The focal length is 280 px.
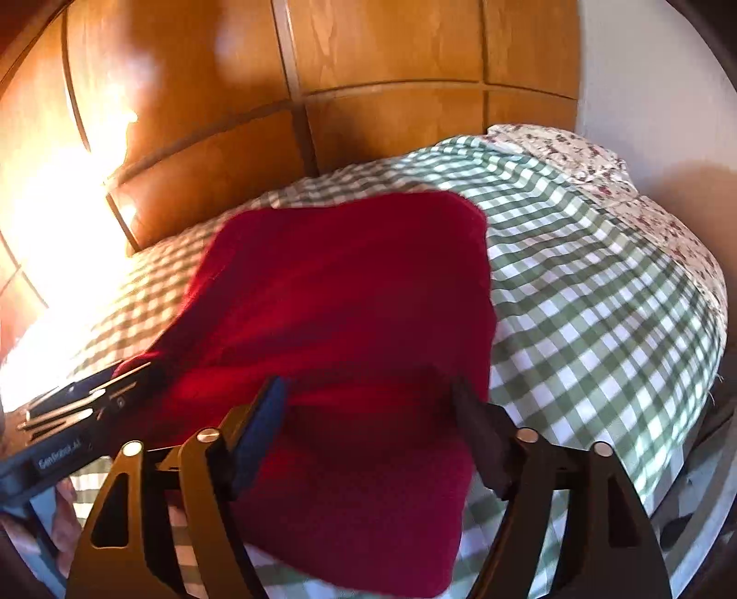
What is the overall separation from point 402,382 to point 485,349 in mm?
48

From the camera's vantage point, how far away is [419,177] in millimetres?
376

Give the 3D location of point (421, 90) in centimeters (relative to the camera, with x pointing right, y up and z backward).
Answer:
(9.5, 40.0, -40.6)

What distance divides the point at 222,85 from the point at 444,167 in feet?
1.240

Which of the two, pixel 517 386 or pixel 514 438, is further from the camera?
pixel 517 386

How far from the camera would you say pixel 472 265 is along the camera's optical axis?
16.4cm

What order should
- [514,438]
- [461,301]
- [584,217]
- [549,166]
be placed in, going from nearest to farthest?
[514,438]
[461,301]
[584,217]
[549,166]

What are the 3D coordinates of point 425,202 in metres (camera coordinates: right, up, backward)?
(0.042, 0.079, -0.200)

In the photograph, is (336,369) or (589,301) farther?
(589,301)

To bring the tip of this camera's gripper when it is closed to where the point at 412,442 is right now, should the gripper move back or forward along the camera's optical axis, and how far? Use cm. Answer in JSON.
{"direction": "back", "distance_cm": 2.7}

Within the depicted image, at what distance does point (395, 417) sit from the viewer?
0.109m

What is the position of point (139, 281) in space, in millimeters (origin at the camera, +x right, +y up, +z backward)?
(-316, 38, -299)

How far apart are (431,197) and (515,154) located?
0.335 meters

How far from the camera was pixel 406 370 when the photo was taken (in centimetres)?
12.1

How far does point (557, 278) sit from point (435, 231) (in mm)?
138

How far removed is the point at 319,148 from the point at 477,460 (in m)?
0.496

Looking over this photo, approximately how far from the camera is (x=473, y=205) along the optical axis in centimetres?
21.6

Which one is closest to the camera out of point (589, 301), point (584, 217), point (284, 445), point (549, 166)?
point (284, 445)

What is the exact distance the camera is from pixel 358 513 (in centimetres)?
8.6

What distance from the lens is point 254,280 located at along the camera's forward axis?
16.9 cm

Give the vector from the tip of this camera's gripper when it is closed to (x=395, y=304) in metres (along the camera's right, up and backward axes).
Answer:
(0.012, 0.039, -0.012)

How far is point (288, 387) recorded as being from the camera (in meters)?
0.123

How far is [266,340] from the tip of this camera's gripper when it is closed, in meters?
0.058

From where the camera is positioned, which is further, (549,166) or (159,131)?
(549,166)

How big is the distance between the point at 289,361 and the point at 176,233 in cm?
46.7

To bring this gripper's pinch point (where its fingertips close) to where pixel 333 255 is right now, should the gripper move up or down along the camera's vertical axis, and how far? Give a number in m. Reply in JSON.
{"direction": "up", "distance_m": 0.068}

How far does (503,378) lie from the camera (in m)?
0.170
